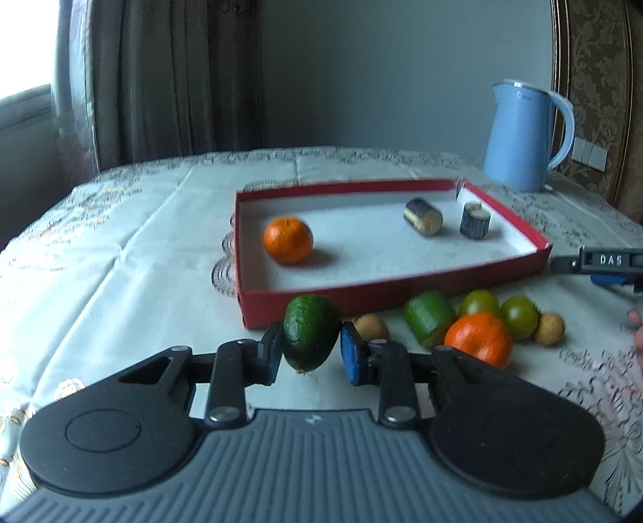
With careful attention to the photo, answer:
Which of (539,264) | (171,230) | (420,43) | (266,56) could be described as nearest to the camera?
(539,264)

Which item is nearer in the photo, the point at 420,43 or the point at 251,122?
the point at 420,43

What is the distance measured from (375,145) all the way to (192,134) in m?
0.732

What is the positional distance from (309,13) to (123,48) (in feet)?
2.672

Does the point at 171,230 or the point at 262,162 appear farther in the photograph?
the point at 262,162

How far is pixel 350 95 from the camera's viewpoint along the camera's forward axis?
3.647 ft

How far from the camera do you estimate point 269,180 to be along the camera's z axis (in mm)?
463

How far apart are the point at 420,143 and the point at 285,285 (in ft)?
3.657

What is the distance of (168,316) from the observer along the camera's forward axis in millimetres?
206

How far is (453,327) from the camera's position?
16.3cm

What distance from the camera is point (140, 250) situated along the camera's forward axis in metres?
0.283

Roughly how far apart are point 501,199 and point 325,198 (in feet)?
1.058

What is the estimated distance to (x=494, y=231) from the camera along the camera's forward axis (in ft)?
1.074

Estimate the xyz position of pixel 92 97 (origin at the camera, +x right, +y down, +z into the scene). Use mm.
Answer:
(-539, -383, 502)

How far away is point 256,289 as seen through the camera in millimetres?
235

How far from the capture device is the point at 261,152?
0.619 metres

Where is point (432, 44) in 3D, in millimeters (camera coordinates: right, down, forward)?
(466, -833, 903)
